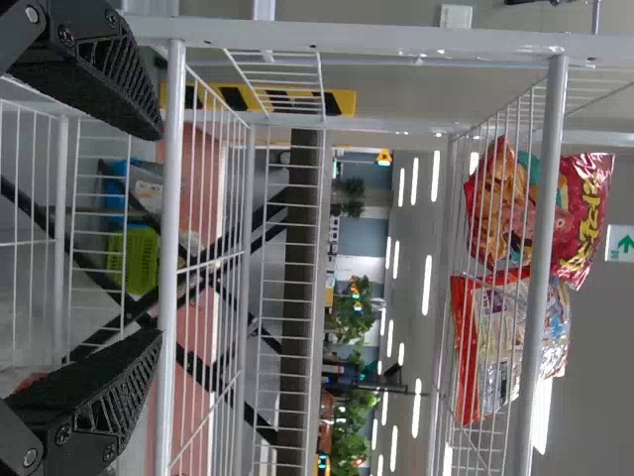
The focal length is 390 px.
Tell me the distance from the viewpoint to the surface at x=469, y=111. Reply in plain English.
Around 4.9 ft.

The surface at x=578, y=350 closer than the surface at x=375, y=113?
No.

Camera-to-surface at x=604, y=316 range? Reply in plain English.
It's 7.2 ft away.

